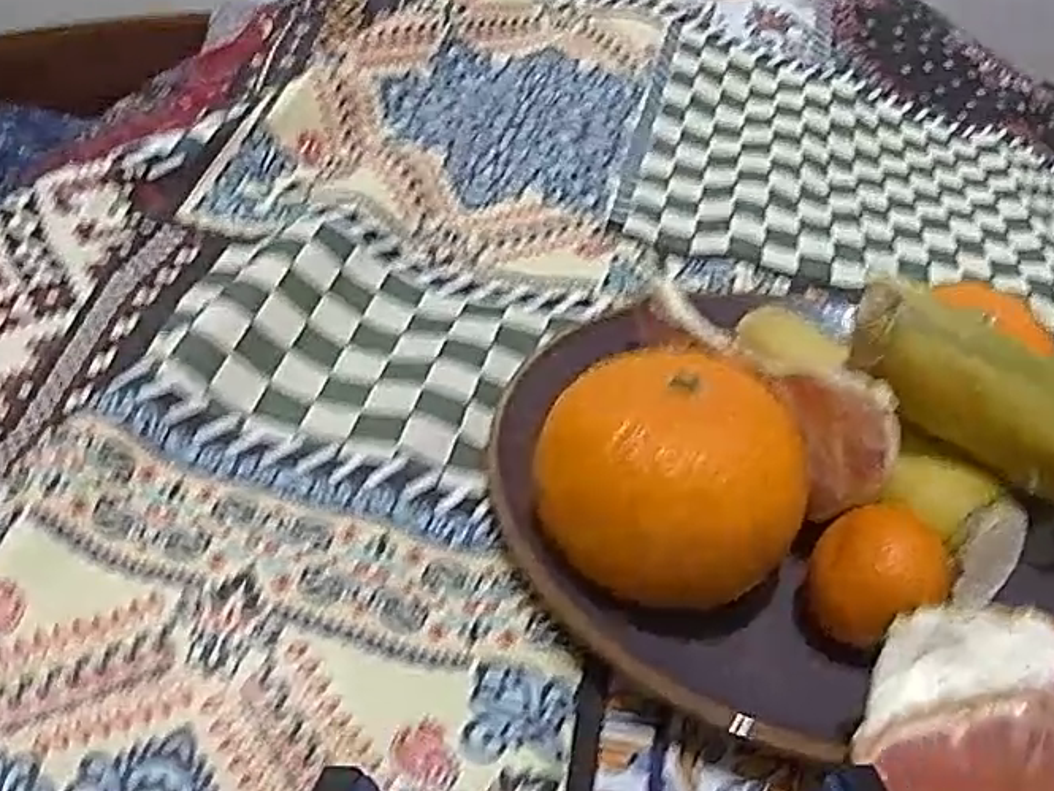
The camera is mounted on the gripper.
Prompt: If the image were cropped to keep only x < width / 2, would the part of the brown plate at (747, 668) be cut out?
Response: Yes.

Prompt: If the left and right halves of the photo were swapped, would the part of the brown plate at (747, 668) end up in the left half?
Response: Yes.

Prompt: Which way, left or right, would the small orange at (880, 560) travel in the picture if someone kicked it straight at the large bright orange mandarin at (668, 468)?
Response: Left.

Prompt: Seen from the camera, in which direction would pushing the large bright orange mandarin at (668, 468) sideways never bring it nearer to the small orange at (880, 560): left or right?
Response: Left.

